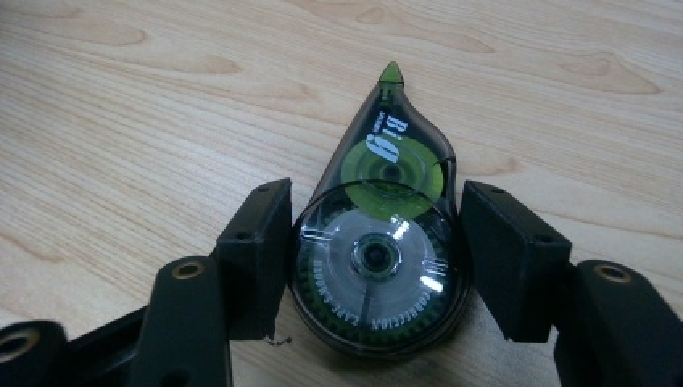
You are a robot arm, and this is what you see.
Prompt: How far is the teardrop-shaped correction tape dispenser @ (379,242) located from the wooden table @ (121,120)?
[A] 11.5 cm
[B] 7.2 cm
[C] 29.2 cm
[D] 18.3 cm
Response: A

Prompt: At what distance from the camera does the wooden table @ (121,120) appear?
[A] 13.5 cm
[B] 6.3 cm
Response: A

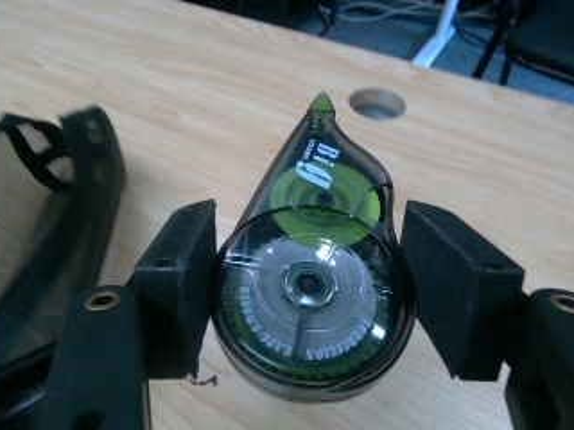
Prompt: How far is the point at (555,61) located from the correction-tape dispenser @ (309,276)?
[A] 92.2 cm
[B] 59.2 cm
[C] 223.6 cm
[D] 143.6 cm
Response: A

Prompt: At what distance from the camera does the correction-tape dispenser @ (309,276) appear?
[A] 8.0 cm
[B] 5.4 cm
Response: A

